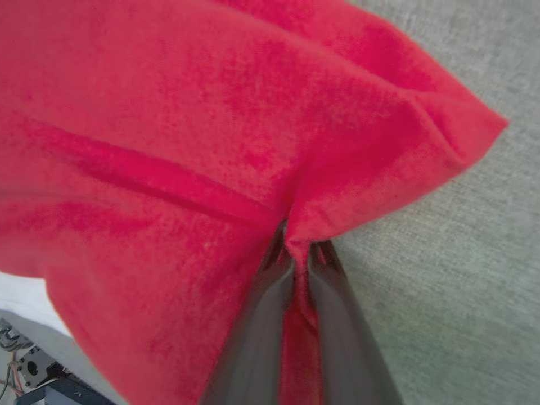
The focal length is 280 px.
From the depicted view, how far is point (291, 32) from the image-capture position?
0.08 meters

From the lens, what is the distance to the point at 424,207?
0.08m

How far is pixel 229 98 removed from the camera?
0.09 m

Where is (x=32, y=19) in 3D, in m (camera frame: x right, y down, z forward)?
(-0.094, -0.072, 0.109)

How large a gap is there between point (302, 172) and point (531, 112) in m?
0.07

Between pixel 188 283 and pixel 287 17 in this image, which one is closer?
pixel 287 17

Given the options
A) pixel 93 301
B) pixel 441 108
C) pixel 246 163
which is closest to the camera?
pixel 441 108

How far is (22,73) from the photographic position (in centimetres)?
11.4

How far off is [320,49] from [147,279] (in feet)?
0.33

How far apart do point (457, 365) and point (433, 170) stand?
0.07 m

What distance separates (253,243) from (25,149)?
0.353 ft

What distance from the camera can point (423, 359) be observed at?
0.09 m

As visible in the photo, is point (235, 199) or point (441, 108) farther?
point (235, 199)

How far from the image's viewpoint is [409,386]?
0.09 m

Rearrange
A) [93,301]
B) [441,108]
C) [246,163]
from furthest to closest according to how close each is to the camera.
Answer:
[93,301] → [246,163] → [441,108]

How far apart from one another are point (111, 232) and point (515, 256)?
0.14m

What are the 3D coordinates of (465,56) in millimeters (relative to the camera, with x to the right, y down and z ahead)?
(55, -41, 72)

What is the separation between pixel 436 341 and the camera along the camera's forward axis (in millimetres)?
86

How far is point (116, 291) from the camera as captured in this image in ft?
0.37

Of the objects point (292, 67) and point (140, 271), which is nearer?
point (292, 67)

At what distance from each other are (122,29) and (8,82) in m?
0.06

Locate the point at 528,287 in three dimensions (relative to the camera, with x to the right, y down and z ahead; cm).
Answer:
(7.7, 2.6, 7.5)

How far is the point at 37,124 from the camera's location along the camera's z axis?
0.12 m
